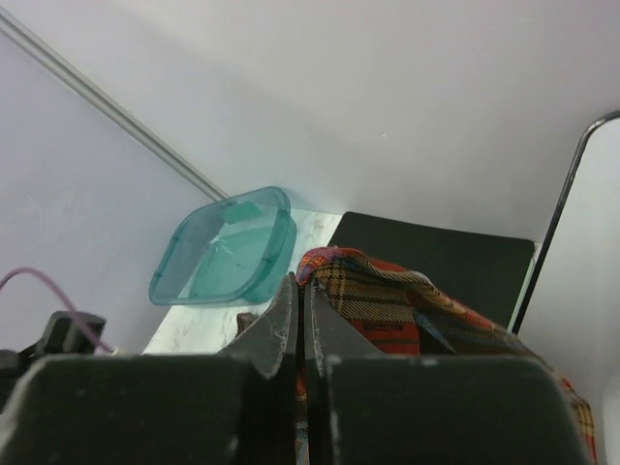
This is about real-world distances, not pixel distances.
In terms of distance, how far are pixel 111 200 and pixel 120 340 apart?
1.081 feet

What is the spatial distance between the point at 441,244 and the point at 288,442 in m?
0.519

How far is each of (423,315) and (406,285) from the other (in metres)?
0.015

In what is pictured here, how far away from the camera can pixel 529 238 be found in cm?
47.1

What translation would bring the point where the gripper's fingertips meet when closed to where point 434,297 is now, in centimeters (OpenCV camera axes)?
(5.2, 0.5, 0.0)

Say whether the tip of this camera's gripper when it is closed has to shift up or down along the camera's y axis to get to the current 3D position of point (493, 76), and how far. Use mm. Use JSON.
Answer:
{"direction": "up", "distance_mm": 147}

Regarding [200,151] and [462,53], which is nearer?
[462,53]

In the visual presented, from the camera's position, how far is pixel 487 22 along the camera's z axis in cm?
26.6

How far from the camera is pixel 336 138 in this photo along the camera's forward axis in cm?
49.7

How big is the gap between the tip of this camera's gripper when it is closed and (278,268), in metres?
0.532

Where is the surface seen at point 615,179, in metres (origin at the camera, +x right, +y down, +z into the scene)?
(0.228, -0.040, 0.277)

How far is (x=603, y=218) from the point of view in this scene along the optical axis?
28.5 centimetres

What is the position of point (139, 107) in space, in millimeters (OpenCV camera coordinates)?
(-334, -250, 742)

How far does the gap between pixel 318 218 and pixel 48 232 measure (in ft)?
1.790

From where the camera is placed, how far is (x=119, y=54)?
591 mm

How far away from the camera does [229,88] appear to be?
51.9cm

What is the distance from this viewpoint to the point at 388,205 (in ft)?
1.922

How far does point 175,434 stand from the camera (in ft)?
0.098

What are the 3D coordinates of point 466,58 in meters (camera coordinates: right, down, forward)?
(0.126, -0.140, 0.300)

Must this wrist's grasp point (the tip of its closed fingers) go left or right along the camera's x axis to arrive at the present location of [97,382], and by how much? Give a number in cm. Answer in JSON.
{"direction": "left", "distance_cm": 1.6}

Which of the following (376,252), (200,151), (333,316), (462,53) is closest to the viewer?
(333,316)

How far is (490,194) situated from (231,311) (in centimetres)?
52.6

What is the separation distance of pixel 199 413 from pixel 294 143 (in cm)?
55.6

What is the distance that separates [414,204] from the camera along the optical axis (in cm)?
54.4

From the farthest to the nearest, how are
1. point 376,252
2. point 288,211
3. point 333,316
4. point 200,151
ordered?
point 200,151, point 288,211, point 376,252, point 333,316

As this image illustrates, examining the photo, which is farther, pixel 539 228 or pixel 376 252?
pixel 376 252
